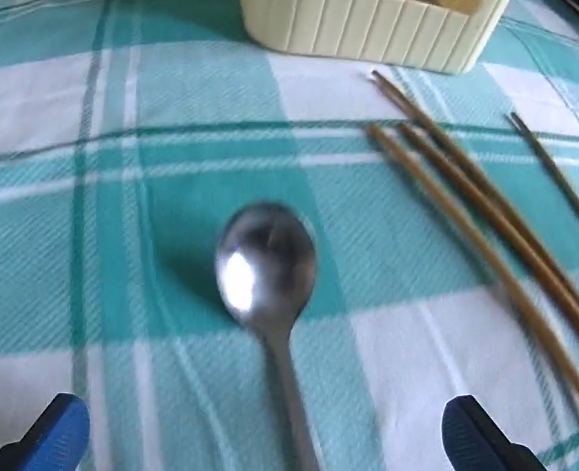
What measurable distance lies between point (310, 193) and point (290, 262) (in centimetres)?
4.8

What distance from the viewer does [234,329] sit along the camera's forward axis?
0.471 feet

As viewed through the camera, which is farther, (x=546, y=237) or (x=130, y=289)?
(x=546, y=237)

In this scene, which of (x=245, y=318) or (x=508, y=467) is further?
(x=245, y=318)

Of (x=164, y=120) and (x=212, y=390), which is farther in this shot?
(x=164, y=120)

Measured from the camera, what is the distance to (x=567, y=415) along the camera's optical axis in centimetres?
14.6

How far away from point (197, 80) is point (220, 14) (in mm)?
77

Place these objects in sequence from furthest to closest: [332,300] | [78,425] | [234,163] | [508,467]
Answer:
[234,163] > [332,300] > [78,425] > [508,467]

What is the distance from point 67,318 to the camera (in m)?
0.133

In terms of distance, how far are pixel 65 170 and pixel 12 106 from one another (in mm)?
64

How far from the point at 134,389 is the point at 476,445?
0.340ft

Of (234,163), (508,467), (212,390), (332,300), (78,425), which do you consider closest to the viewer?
(508,467)

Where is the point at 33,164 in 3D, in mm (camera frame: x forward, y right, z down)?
(165, -113, -34)

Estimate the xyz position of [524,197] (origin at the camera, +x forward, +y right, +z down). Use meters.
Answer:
(0.212, 0.131, -0.024)

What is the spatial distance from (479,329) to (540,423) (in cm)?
5.0

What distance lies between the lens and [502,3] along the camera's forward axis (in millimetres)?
212

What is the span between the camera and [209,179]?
17.6 cm

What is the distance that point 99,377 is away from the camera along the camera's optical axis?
0.410ft

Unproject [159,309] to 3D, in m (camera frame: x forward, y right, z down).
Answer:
(0.142, -0.045, 0.025)

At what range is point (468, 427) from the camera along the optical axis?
0.089 metres

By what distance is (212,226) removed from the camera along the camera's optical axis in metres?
0.164

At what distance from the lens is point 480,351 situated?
156mm

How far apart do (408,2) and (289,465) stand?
236 mm
